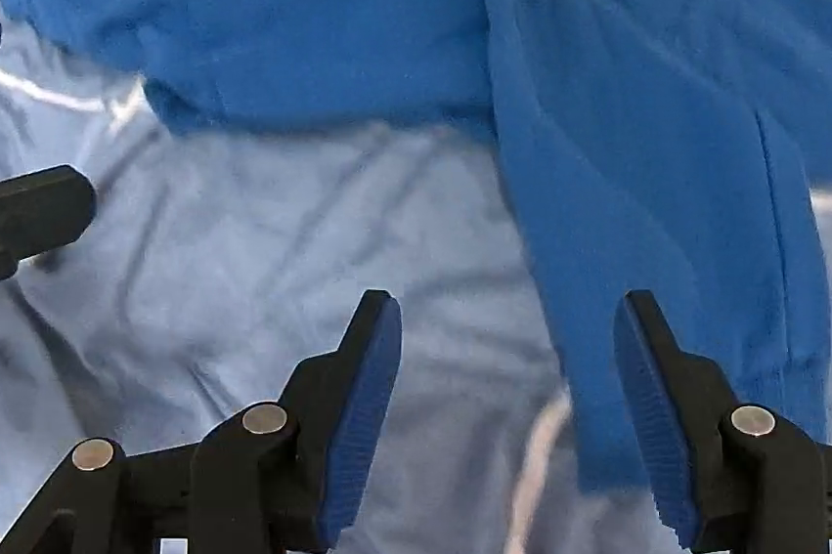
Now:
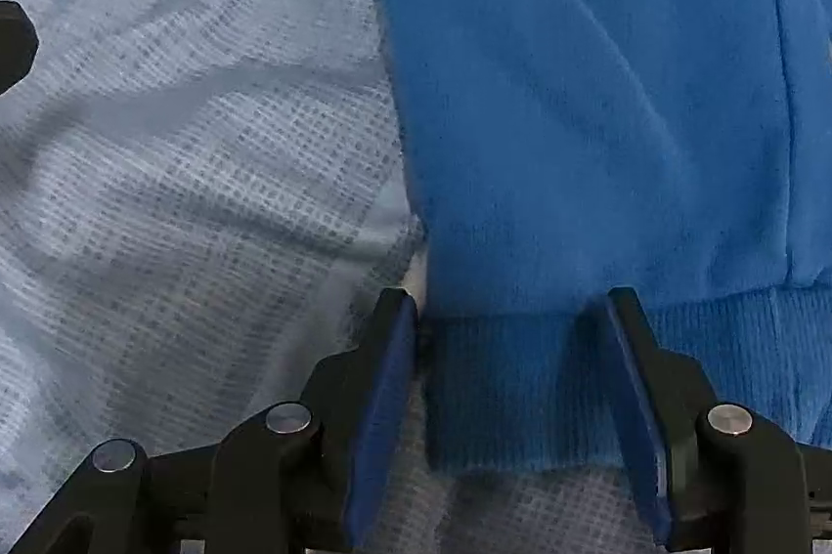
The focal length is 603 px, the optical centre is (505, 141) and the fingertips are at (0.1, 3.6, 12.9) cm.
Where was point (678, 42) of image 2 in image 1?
[708, 223]
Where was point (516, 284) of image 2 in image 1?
[614, 388]
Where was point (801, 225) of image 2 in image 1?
[795, 324]
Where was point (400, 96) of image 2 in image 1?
[541, 286]
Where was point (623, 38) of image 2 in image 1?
[671, 227]
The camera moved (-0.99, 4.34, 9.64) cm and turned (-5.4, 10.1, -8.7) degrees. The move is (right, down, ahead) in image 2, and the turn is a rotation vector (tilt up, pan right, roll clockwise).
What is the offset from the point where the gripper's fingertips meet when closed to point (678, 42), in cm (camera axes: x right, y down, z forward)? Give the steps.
In image 1: (708, 223)
Lens distortion: too large to triangulate
Depth ≈ 14.2 cm
Right of the camera = (x - centre x) * depth / focal length = (678 - 505) * 14.2 / 603 = 4.1 cm
Down from the camera = (y - centre y) * depth / focal length = (42 - 141) * 14.2 / 603 = -2.3 cm
From the fingertips = (right, down, depth) - fingertips = (4.1, -2.3, 14.2) - (0.1, 3.6, 12.9) = (4.0, -5.9, 1.3) cm
Is that point where the fingertips would close? no
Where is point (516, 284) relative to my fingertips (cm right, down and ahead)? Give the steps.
In image 1: (614, 388)
Lens distortion: too large to triangulate
Depth ≈ 11.3 cm
Right of the camera = (x - centre x) * depth / focal length = (516 - 505) * 11.3 / 603 = 0.2 cm
Down from the camera = (y - centre y) * depth / focal length = (284 - 141) * 11.3 / 603 = 2.7 cm
From the fingertips = (right, down, depth) - fingertips = (0.2, 2.7, 11.3) - (0.1, 3.6, 12.9) = (0.1, -0.9, -1.6) cm
Is that point where the fingertips would close? maybe
